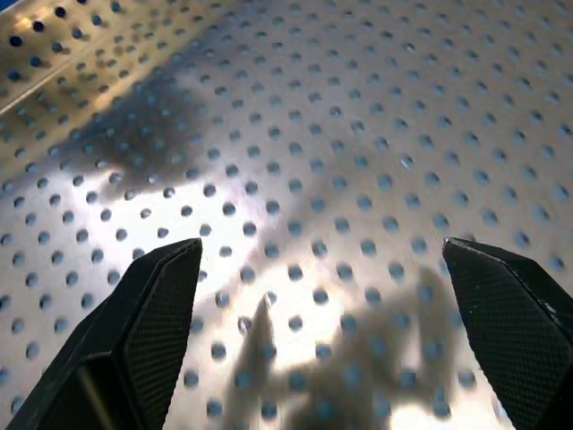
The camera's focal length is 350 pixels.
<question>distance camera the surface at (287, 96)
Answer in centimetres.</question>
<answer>Roughly 18.3 centimetres</answer>
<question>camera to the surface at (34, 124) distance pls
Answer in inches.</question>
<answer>Roughly 7.6 inches</answer>
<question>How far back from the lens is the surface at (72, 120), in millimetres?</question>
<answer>Roughly 193 millimetres</answer>
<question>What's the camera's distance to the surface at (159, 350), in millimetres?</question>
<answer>Roughly 71 millimetres</answer>
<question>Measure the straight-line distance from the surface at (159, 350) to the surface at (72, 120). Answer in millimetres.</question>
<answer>Roughly 172 millimetres</answer>
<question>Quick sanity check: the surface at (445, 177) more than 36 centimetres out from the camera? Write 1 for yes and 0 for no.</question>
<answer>0</answer>
